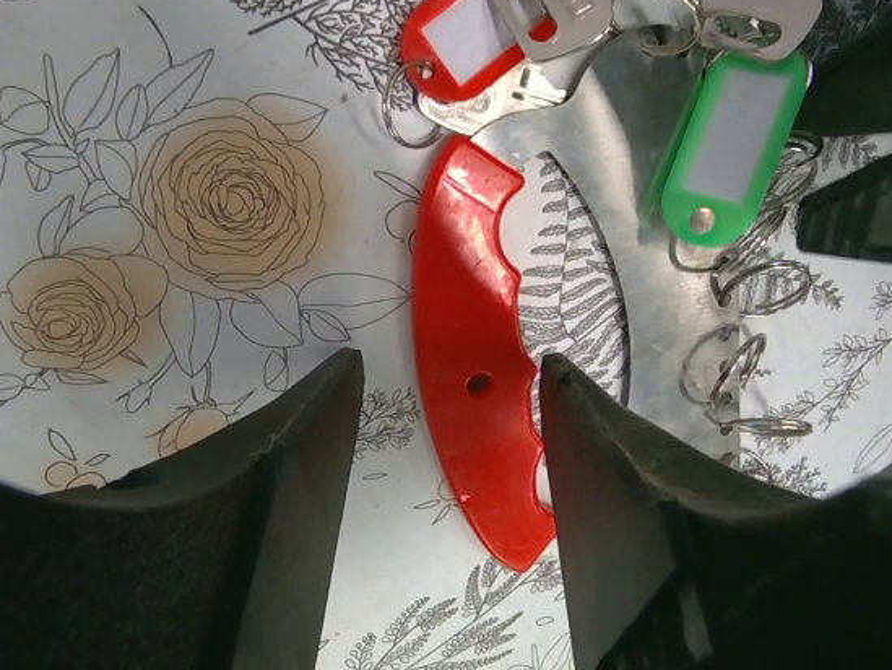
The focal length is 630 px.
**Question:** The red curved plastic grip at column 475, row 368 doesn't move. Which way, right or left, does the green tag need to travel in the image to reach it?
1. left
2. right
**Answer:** 1.

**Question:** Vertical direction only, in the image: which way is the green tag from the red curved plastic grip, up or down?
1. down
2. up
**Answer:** 2.

